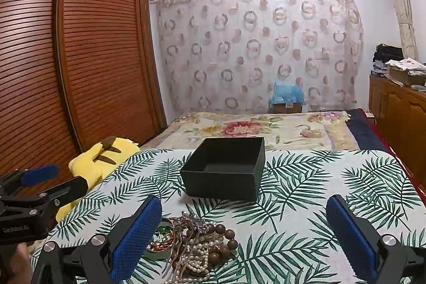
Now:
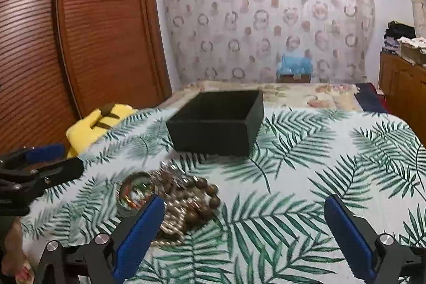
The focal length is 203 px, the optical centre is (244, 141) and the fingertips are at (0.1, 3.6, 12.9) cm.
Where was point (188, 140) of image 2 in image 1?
[200, 186]
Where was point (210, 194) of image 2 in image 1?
[228, 237]
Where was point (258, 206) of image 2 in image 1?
[268, 244]
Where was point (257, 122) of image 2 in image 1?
[261, 168]
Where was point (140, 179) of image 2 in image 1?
[160, 223]
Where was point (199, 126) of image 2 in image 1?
[211, 176]
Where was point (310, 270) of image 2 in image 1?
out of view
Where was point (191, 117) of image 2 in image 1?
[201, 166]
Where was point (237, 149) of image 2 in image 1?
[246, 195]
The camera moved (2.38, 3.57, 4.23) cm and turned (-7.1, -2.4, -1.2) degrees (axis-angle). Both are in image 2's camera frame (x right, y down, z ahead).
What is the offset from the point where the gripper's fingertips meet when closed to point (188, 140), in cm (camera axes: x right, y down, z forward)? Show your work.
Match in image 1: (200, 186)
Lens distortion: small
Without the rotation = (200, 186) rotated by (7.1, 2.4, 1.2) degrees = (209, 159)
Disparity in x = 209 − 188 = 21 px
Pixels from centre = 209 − 244 = -35 px
Depth = (focal length × move right − pixels from centre × move ahead) ÷ disparity = (203 × 2.38 − (-35) × 4.23) ÷ 21 = (483.14 − (-148.05)) ÷ 21 = 631.19 ÷ 21 = 30.1 cm
Right of the camera ≈ -8.5 cm
Down from the camera ≈ -0.1 cm
From the fingertips = (right, down, depth) − fingertips = (-8.5, -0.1, 30.1) − (0.1, 3.6, 12.9) = (-8.6, -3.7, 17.2) cm
Would closing now pinch that exact spot? no
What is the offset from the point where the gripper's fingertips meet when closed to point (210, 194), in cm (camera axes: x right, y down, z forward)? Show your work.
Match in image 1: (228, 237)
Lens distortion: small
Without the rotation = (228, 237) rotated by (7.1, 2.4, 1.2) degrees = (235, 207)
Disparity in x = 235 − 210 = 25 px
Pixels from centre = 235 − 244 = -9 px
Depth = (focal length × move right − pixels from centre × move ahead) ÷ disparity = (203 × 2.38 − (-9) × 4.23) ÷ 25 = (483.14 − (-38.07)) ÷ 25 = 521.21 ÷ 25 = 20.8 cm
Right of the camera ≈ -3.7 cm
Down from the camera ≈ 5.6 cm
From the fingertips = (right, down, depth) − fingertips = (-3.7, 5.6, 20.8) − (0.1, 3.6, 12.9) = (-3.8, 2.0, 7.9) cm
Would closing now pinch that exact spot? no
